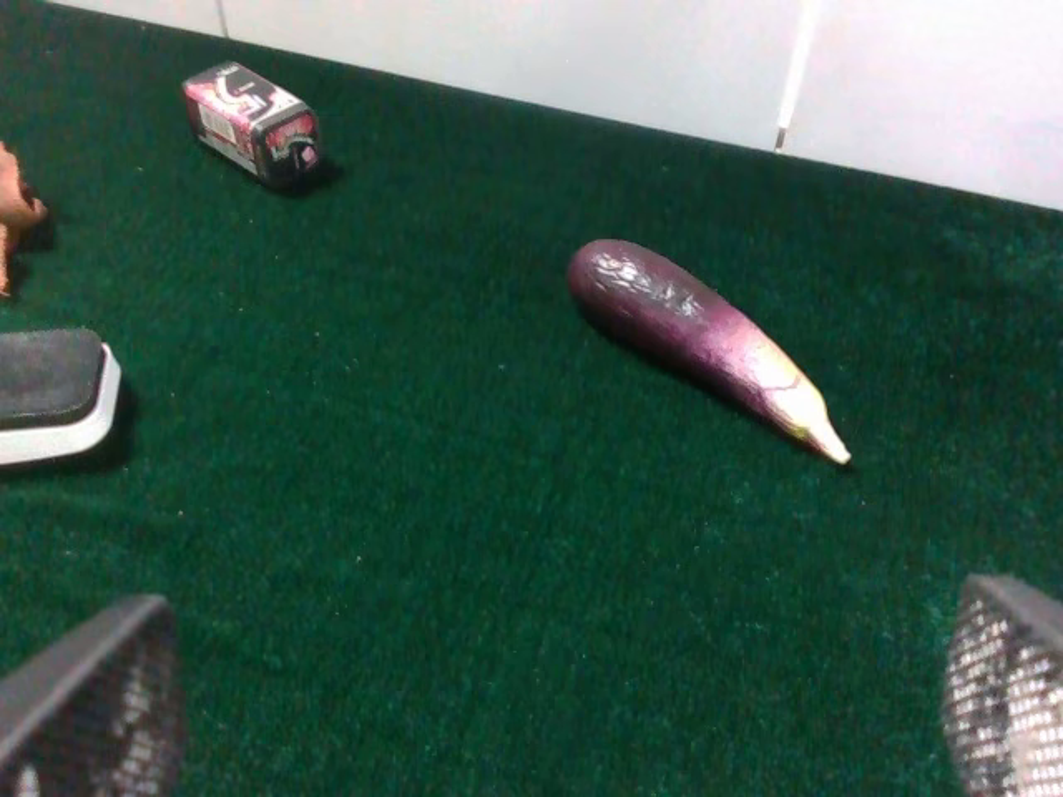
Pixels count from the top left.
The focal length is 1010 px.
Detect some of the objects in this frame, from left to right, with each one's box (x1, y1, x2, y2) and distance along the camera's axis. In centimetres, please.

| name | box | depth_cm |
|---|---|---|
| brown crumpled object | [0, 141, 48, 296] | 55.9 |
| purple eggplant | [568, 239, 850, 465] | 50.8 |

